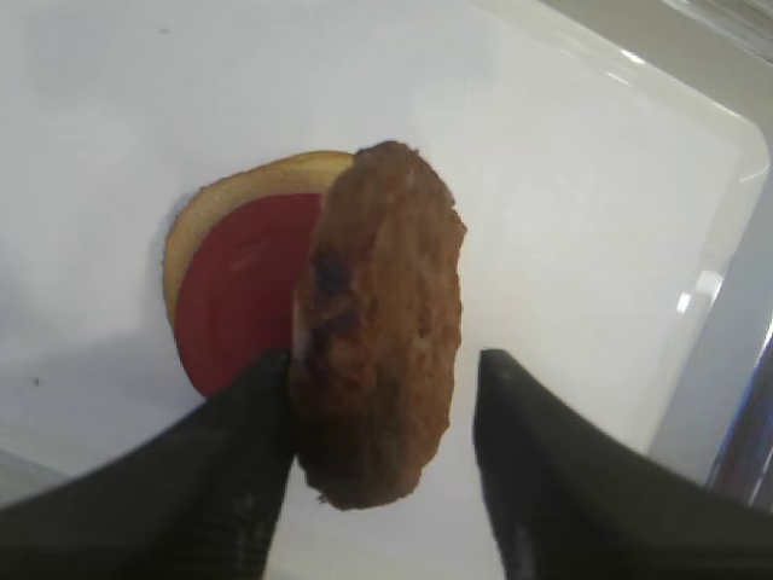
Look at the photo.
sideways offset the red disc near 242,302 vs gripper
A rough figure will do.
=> left: 45 mm
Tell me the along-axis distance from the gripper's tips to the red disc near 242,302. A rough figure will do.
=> around 63 mm
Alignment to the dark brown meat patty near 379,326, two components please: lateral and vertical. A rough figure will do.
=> left: 1 mm and up: 20 mm
